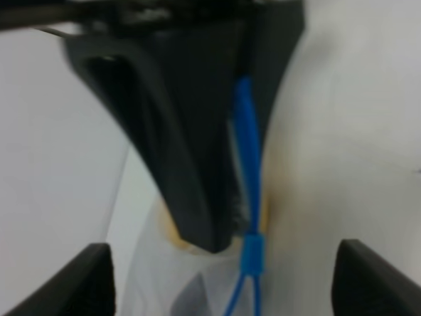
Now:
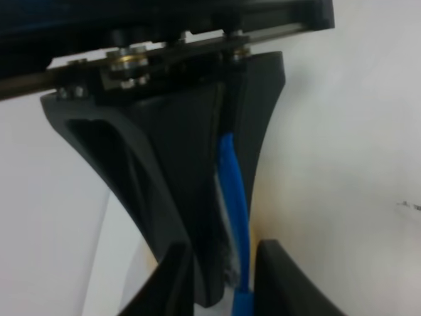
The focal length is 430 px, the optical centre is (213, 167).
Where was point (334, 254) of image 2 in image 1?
[347, 222]
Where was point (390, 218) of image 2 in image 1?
[406, 186]
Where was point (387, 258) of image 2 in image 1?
[400, 226]
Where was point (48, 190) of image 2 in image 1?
[68, 154]
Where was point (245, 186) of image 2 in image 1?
[258, 134]
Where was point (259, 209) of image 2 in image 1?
[273, 177]
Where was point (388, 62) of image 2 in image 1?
[413, 27]
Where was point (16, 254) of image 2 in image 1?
[35, 215]
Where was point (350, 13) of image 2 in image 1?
out of view
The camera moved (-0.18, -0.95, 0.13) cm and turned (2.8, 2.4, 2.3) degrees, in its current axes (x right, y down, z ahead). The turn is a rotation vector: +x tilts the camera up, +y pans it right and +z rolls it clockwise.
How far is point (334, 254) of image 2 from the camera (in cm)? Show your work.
In image 1: (347, 222)
Lens distortion: small
With the camera's turn undone = (347, 222) rotated by (-2.8, -2.4, -2.3) degrees = (331, 238)
Parallax in y = 238 - 254 = -16 px
Pixels from centre = 238 - 167 = 71 px
Depth = (focal length * move down - pixels from centre * move ahead) / parallax = (430 * (-0.95) - 71 * 0.13) / (-16) = (-408.5 - 9.23) / (-16) = -417.73 / (-16) = 26.1 cm
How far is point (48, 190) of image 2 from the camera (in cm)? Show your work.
In image 1: (68, 154)
Lens distortion: small
With the camera's turn undone = (68, 154) rotated by (-2.8, -2.4, -2.3) degrees = (48, 181)
Parallax in y = 181 - 190 = -9 px, too small to triangulate
Depth by eye ≈ 48.9 cm
